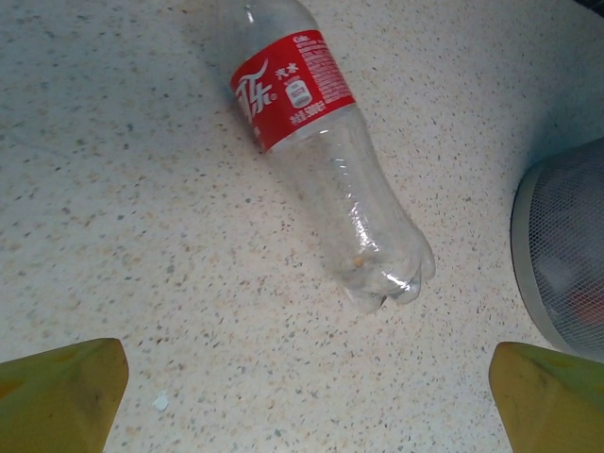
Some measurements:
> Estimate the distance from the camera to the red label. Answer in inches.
About 7.6 in from the camera.
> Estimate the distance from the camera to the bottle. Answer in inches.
About 7.7 in from the camera.
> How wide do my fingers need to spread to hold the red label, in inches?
roughly 2.3 in
